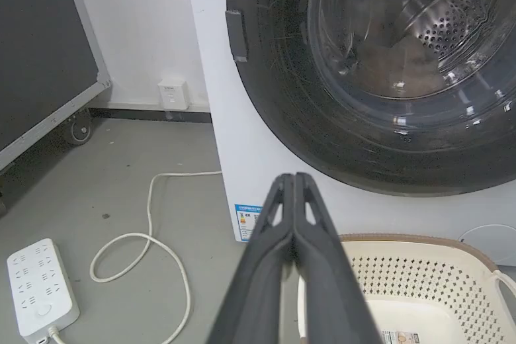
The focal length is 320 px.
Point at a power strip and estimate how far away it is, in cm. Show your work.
Position in the image: (43, 297)
Opposite edges: (14, 302), (69, 283)
Span in pixels = sqrt((69 - 14)^2 + (302 - 283)^2) = 58 px
True span: about 10.8 cm
Depth = focal length * true span / span in pixels = 320 * 10.8 / 58 = 59.6 cm
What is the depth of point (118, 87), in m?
1.201
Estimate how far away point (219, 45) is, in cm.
44.6
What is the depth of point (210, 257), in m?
0.712
